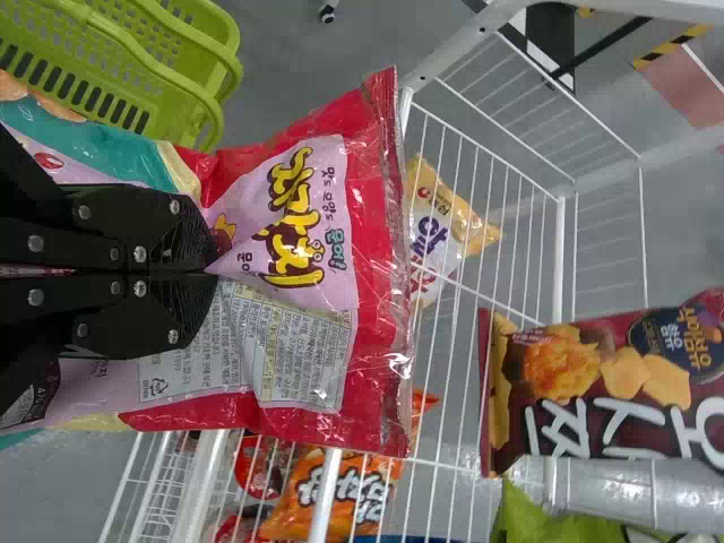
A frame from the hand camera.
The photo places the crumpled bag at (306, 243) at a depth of one hundred seventy-two millimetres.
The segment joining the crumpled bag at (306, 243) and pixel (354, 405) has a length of sixty-four millimetres.
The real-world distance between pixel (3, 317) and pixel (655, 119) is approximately four thousand five millimetres.
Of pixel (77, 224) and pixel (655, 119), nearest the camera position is pixel (77, 224).
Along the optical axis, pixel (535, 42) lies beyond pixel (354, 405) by two thousand three hundred eighty-two millimetres.
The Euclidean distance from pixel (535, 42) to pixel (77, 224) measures two thousand nine hundred fifty-four millimetres.
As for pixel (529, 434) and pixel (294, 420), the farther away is pixel (529, 434).
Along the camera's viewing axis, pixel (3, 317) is eighty-eight millimetres out.
